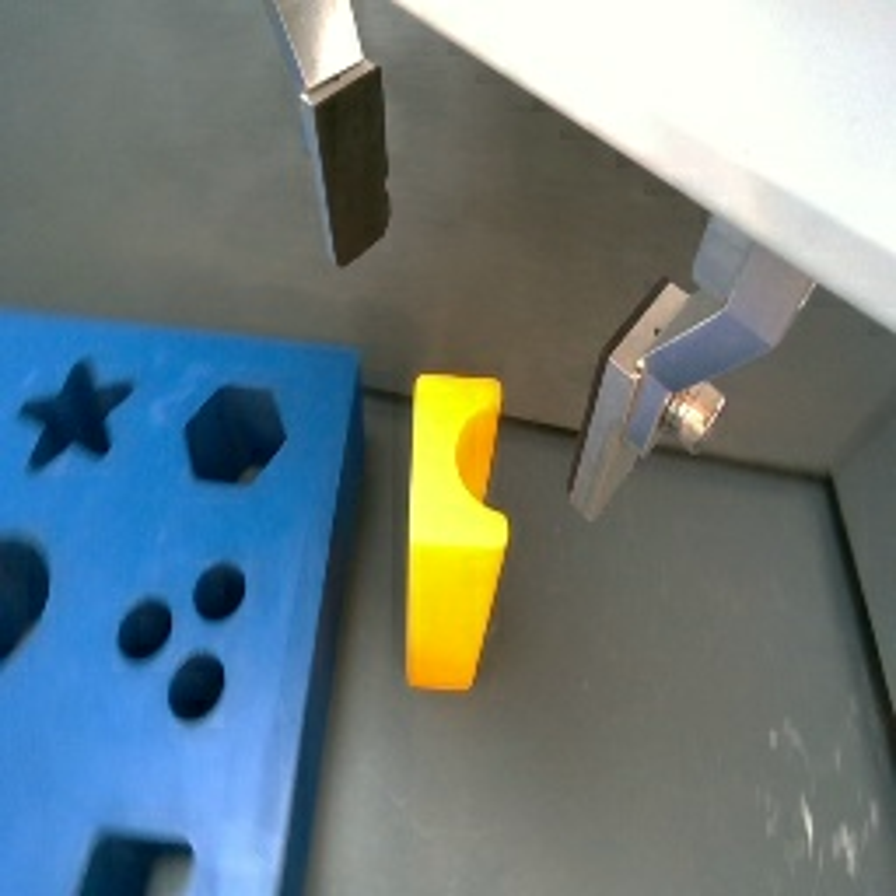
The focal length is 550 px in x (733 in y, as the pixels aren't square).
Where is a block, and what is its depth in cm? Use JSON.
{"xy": [456, 544], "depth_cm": 15.7}
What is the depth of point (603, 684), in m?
0.241
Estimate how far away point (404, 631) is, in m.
0.248
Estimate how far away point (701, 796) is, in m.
0.222
